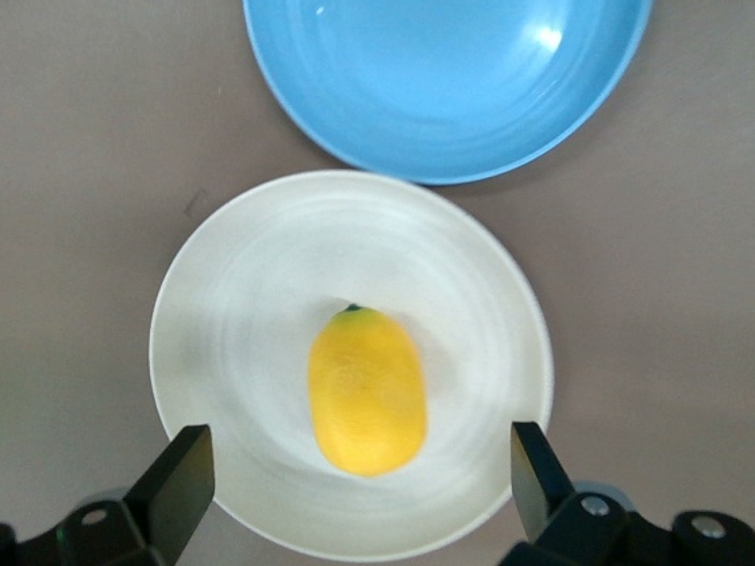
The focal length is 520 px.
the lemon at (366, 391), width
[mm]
59
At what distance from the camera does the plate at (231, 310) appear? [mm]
311
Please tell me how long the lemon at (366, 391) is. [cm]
8.3
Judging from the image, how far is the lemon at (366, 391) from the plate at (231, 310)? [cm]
10.7
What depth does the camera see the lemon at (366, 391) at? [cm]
25.2
